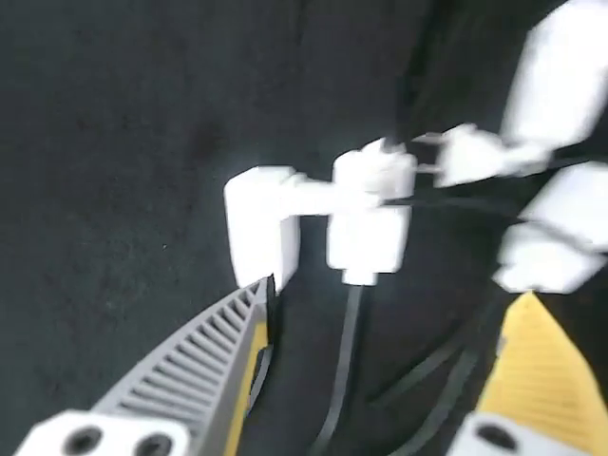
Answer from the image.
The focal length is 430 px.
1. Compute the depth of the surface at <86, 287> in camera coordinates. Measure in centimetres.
22.1cm
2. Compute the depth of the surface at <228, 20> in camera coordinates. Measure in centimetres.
19.1cm
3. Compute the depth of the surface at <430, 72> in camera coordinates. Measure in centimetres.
18.6cm
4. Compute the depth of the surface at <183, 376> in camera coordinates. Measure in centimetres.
9.0cm
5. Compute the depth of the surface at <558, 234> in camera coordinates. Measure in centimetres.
16.8cm
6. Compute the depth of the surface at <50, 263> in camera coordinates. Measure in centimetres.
22.2cm
